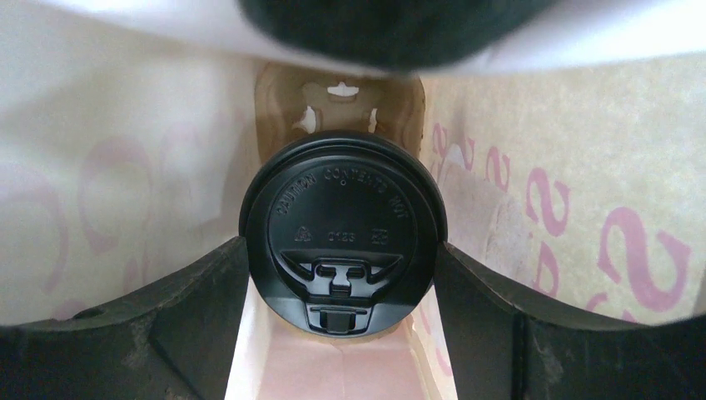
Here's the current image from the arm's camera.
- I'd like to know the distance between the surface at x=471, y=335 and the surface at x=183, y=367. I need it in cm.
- ~7.7 centimetres.
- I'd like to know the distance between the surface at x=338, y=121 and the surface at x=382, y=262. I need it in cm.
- ~12.2 centimetres.
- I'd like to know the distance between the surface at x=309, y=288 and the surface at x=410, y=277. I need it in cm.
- ~4.0 centimetres.
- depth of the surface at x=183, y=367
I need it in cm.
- ~8.7 centimetres.
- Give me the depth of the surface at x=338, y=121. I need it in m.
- ~0.234 metres.
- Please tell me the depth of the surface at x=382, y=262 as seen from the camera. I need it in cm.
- ~14.1 centimetres.
